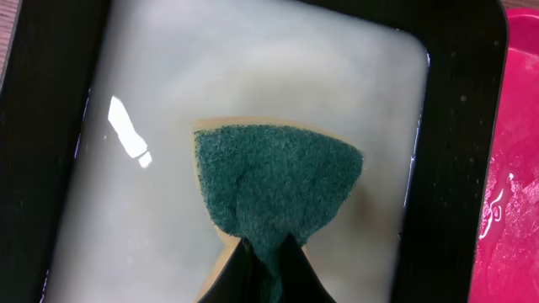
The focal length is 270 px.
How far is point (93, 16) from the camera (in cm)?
12.4
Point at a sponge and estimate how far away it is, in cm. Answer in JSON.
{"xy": [278, 168], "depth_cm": 9.5}
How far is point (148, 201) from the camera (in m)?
0.134
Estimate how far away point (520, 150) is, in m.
0.162
